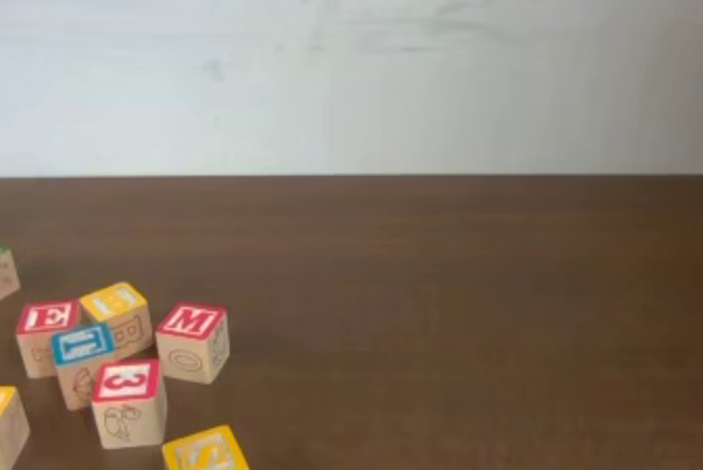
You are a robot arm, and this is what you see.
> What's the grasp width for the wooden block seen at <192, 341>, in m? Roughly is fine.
0.04 m.
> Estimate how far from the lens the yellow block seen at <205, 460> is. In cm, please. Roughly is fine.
29 cm.
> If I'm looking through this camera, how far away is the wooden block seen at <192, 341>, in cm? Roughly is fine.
37 cm.
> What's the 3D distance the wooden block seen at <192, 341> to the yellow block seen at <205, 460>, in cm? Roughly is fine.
9 cm.
